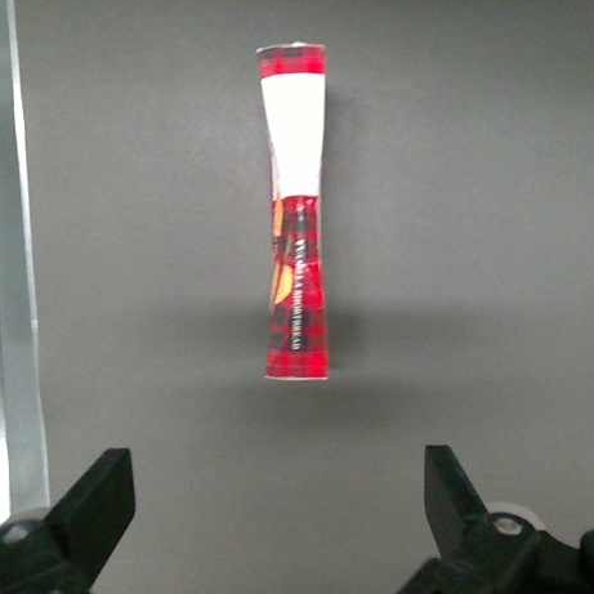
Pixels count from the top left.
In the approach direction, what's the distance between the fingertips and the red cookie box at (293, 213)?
16.5 cm

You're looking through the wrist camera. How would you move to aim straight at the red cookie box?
0.2 cm to the right, then 7.5 cm up

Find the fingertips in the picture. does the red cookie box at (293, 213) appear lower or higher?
higher

